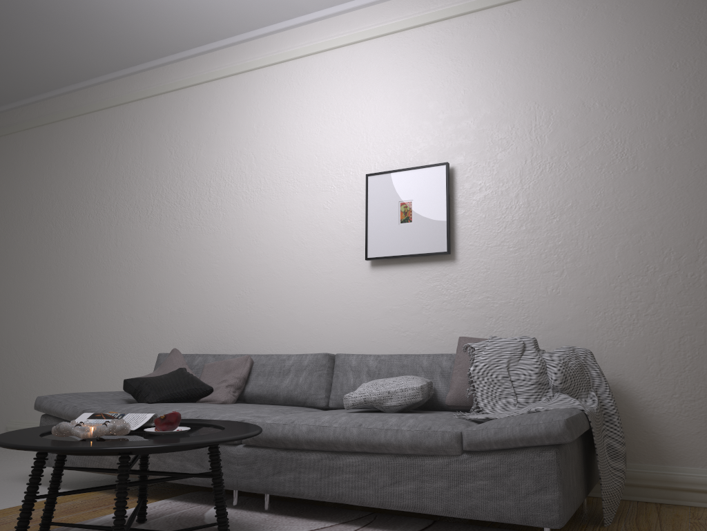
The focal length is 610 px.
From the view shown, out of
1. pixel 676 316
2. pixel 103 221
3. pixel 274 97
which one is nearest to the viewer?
pixel 676 316

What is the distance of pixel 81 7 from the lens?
4.39 m

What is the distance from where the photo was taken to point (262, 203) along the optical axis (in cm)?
449

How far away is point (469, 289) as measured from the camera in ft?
12.1

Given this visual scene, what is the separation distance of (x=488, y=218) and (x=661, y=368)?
1.26 metres

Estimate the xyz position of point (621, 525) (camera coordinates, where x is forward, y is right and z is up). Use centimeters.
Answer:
(266, 106, -113)

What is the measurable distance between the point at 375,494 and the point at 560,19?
2880mm

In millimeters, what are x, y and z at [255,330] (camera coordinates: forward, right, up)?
(4363, -876, -456)

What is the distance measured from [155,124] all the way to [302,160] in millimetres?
1577

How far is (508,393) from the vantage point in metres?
2.93

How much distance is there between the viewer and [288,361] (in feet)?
12.4

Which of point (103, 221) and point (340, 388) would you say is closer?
point (340, 388)

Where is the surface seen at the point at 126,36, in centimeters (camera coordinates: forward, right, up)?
(479, -197, 179)

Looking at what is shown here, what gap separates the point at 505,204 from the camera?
365 centimetres

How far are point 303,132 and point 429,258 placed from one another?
1380mm

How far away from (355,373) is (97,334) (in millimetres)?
2691

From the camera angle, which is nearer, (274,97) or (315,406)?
(315,406)

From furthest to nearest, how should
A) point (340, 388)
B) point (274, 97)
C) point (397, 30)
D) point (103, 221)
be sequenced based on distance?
point (103, 221), point (274, 97), point (397, 30), point (340, 388)

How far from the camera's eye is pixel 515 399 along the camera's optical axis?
2894mm

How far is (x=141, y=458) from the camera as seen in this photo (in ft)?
8.59

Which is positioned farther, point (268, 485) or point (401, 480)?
point (268, 485)

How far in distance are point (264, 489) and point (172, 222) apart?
8.98 ft

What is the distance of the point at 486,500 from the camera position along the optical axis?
2.33 meters
